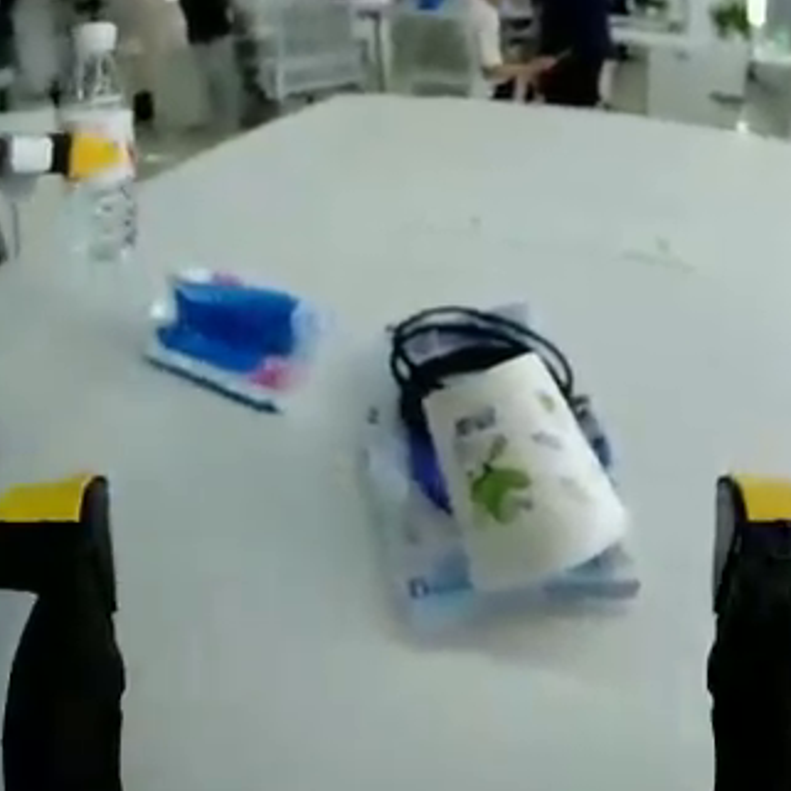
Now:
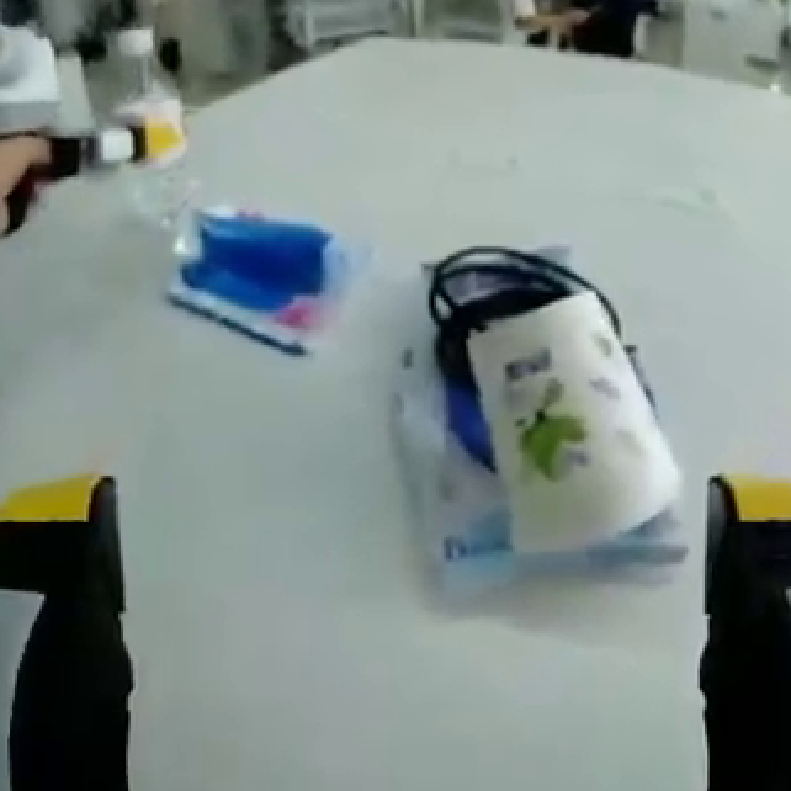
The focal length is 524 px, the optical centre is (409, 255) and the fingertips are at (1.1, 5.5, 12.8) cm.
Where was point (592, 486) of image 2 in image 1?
[538, 529]
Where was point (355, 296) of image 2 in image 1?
[323, 357]
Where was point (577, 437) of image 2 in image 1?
[522, 485]
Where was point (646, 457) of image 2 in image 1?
[589, 500]
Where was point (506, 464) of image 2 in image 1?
[460, 510]
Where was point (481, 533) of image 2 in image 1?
[444, 573]
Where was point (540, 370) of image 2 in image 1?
[486, 427]
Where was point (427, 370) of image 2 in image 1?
[392, 425]
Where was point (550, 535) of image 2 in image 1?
[503, 574]
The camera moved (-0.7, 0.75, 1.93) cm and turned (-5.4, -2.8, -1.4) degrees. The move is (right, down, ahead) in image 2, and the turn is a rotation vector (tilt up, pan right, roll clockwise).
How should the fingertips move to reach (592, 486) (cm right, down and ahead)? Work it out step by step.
Same point in image 1: (538, 529)
Lens distortion: too large to triangulate
Depth by eye ≈ 14.5 cm
Right of the camera ≈ 5.7 cm
Down from the camera ≈ 7.2 cm
Offset = (right, down, depth) - fingertips = (5.7, 7.2, 14.5) - (1.1, 5.5, 12.8) = (4.6, 1.7, 1.7) cm
Would the fingertips close on that exact spot? no
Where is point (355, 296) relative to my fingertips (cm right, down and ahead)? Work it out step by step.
Same point in image 1: (323, 357)
Lens distortion: small
With the camera's turn undone = (323, 357) rotated by (5.4, 2.8, 1.4) degrees = (348, 304)
Parallax in y = 304 - 296 = 8 px, too small to triangulate
Depth by eye ≈ 34.2 cm
Right of the camera = (x - centre x) × depth / focal length = (355 - 409) × 34.2 / 524 = -3.5 cm
Down from the camera = (y - centre y) × depth / focal length = (296 - 255) × 34.2 / 524 = 2.7 cm
Offset = (right, down, depth) - fingertips = (-3.5, 2.7, 34.2) - (1.1, 5.5, 12.8) = (-4.6, -2.8, 21.4) cm
Would the fingertips close on that exact spot? no
